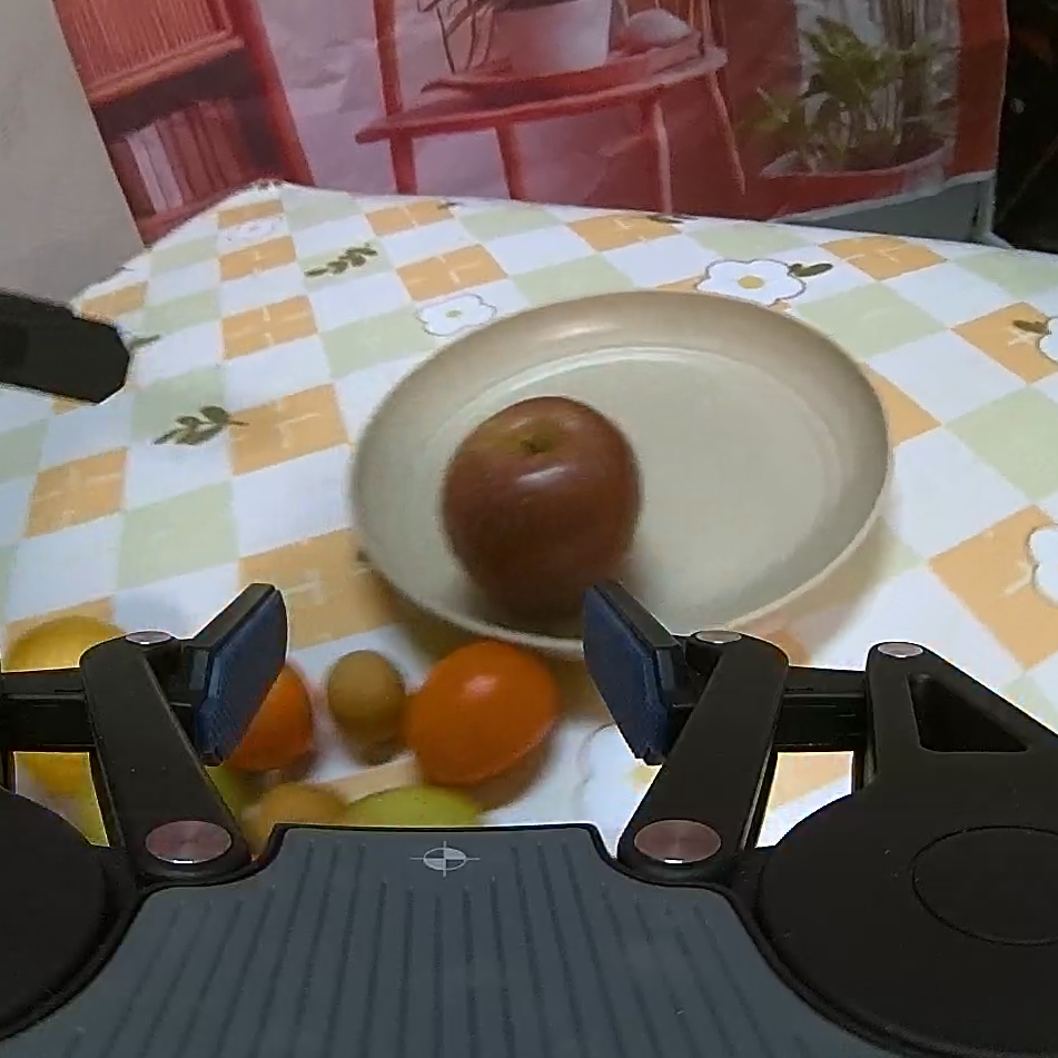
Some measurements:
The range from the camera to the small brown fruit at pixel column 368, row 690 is 22.7 centimetres.
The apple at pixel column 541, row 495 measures 6.1 centimetres across.
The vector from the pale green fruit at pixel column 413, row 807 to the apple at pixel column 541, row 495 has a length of 9.2 centimetres.
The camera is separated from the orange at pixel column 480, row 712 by 20.6 centimetres.
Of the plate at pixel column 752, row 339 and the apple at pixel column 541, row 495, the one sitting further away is the plate.
